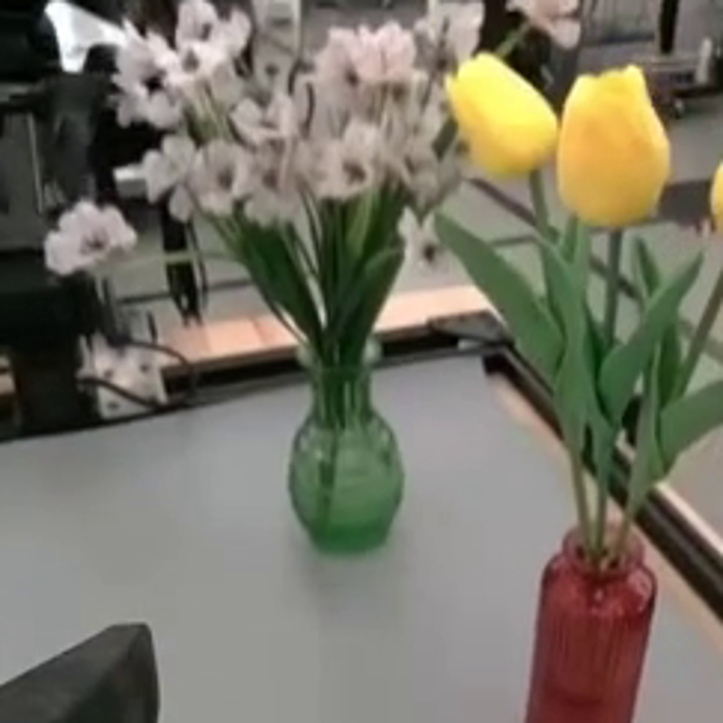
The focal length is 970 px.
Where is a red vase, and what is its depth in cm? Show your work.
Position in the image: (593, 599)
Edges: (534, 653), (640, 668)
Size in the image = √((640 − 534)² + (668 − 653)²) = 107 px
Actual size ≈ 4.8 cm
Depth = focal length × actual size / size in the image = 970 × 4.8 / 107 = 43.5 cm
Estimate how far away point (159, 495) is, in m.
0.69
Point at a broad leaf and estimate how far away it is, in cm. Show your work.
Position in the image: (495, 275)
Edges: (458, 223), (558, 364)
Size in the image = √((558 − 458)² + (364 − 223)²) = 173 px
Actual size ≈ 6.6 cm
Depth = focal length × actual size / size in the image = 970 × 6.6 / 173 = 37.0 cm
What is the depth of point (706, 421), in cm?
33.2
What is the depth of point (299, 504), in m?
0.61
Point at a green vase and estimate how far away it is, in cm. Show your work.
Position in the image: (343, 468)
Edges: (293, 450), (397, 450)
Size in the image = 397 − 293 = 104 px
Actual size ≈ 6.5 cm
Depth = focal length × actual size / size in the image = 970 × 6.5 / 104 = 60.6 cm
